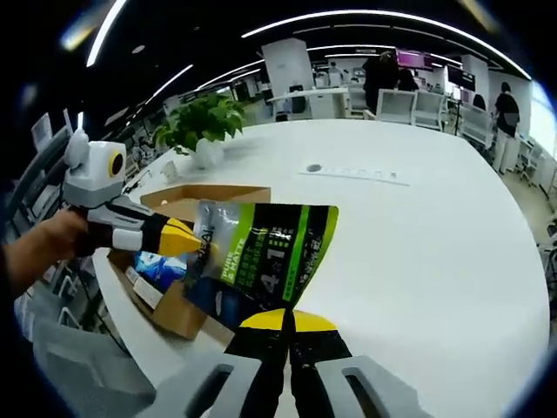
closer to viewer the spot at (208, 111) vs the spot at (270, 138) ... The spot at (208, 111)
closer to viewer the spot at (270, 340) vs the spot at (388, 253) ... The spot at (270, 340)
closer to viewer the spot at (440, 259) vs the spot at (224, 132) ... The spot at (440, 259)
depth reading for the spot at (434, 151) ... 17.9 in
estimated 3D distance, the spot at (270, 138) to the spot at (208, 111) ... 13.2 in
direct distance the spot at (434, 151)–the spot at (224, 132) ... 30.5 in
